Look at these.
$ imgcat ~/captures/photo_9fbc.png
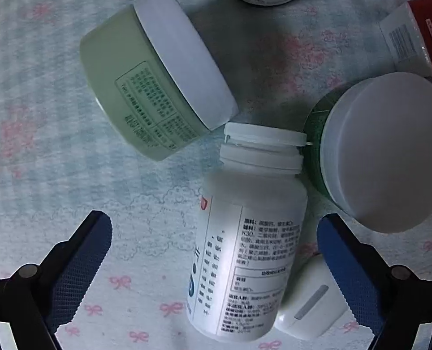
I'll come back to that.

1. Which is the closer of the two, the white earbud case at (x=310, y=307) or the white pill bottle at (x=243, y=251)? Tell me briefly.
I'd say the white pill bottle.
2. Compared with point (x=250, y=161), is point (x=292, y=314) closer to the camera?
No.
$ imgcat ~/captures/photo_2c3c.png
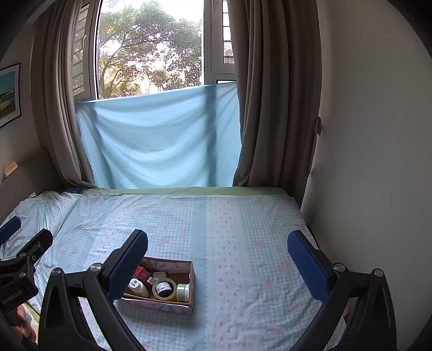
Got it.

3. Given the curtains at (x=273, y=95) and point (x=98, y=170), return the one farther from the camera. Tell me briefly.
Probably point (x=98, y=170).
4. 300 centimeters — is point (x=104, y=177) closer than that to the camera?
Yes.
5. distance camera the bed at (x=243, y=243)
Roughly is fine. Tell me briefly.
Close to 70 centimeters.
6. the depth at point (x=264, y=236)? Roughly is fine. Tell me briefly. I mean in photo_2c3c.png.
About 73 centimeters from the camera.
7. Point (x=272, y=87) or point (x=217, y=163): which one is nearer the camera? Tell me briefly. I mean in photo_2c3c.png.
That would be point (x=272, y=87).
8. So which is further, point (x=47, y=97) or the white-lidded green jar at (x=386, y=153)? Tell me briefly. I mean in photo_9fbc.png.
Point (x=47, y=97) is further.
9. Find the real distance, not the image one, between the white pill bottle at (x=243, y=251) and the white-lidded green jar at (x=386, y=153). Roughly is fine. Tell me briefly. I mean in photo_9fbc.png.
It's about 7 centimeters.
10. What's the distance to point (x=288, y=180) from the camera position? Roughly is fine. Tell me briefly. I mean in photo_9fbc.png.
Point (x=288, y=180) sits about 11 centimeters away.
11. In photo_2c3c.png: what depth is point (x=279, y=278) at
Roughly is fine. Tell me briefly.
Estimated at 54 centimeters.
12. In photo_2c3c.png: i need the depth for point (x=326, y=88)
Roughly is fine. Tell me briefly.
Close to 65 centimeters.
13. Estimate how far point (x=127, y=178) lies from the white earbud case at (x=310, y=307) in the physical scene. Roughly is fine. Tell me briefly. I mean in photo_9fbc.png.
roughly 13 centimeters
